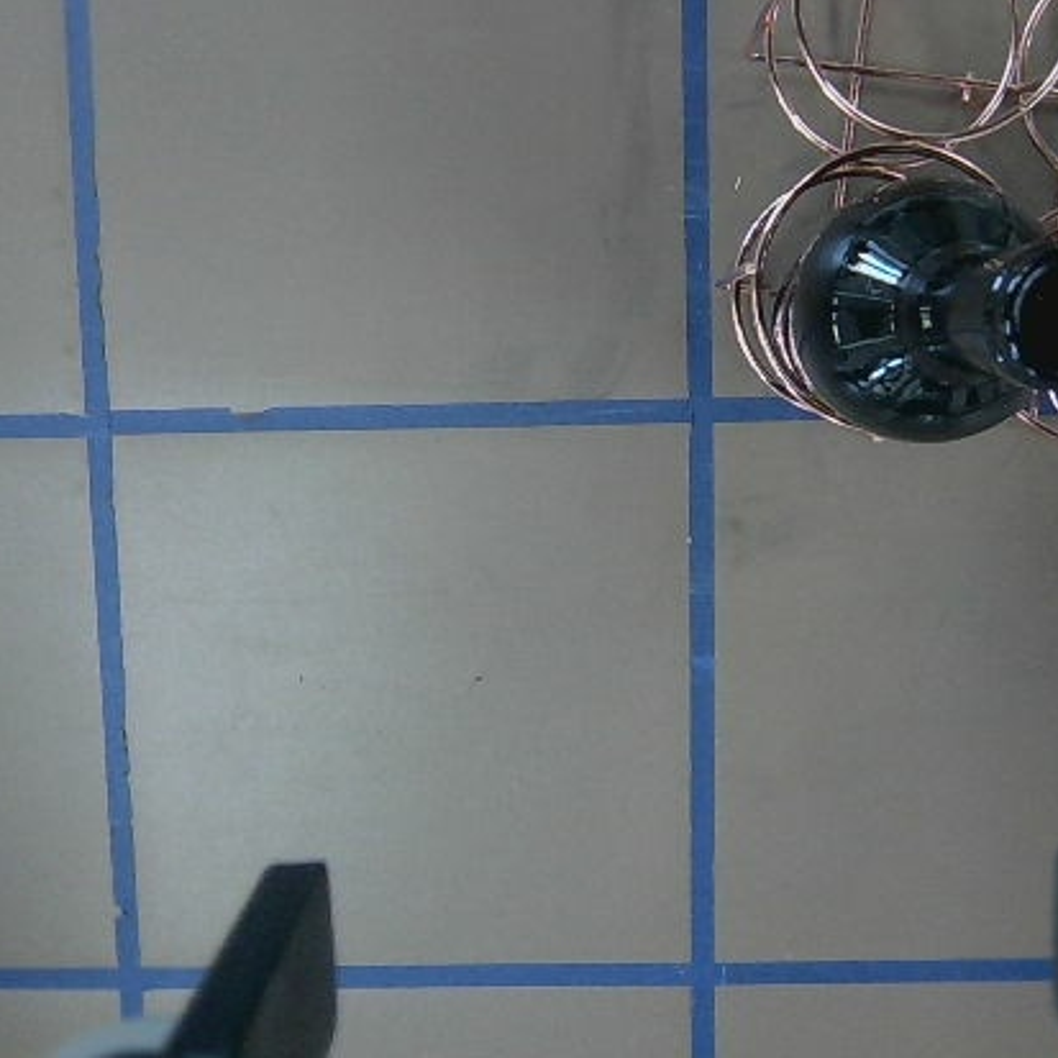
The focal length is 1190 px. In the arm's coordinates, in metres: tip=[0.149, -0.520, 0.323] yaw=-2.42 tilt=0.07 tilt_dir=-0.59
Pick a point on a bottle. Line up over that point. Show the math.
Bottle: pixel (936, 308)
Where the gripper would land: (645, 552)
Offset right in the image ≈ 0.066 m
Offset up in the image ≈ 0.082 m
Image right, in the arm's axes = (cos(yaw), sin(yaw)) = (cos(-2.42), sin(-2.42)) = (-0.751, -0.661)
Image up, in the arm's axes = (-sin(yaw), cos(yaw)) = (0.661, -0.751)
Move = offset right · image right + offset up · image up = 0.066 · (-0.751, -0.661) + 0.082 · (0.661, -0.751) = (0.005, -0.105) m
New position = tip + move = (0.149, -0.520) + (0.005, -0.105) = (0.154, -0.625) m
Length of the move = √(0.005² + (-0.105)²) = 0.105 m
Already lined up (within 0.02 m)? 0.105 ≥ 0.02, so no
